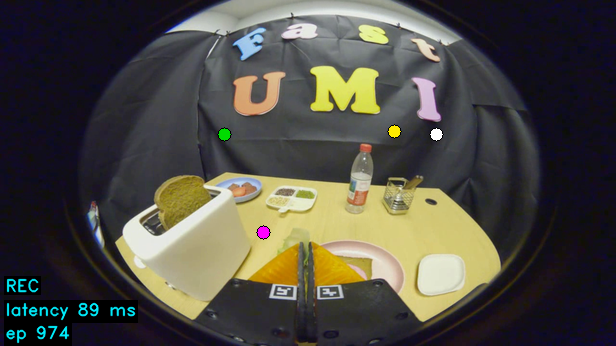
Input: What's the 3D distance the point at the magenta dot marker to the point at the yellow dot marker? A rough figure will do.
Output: Estimated: 78 centimetres.
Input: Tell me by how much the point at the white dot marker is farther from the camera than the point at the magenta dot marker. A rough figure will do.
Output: Depth difference is 25 centimetres.
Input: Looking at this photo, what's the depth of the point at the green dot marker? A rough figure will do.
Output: 77 centimetres.
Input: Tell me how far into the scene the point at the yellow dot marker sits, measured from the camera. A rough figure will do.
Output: It's roughly 70 centimetres from the lens.
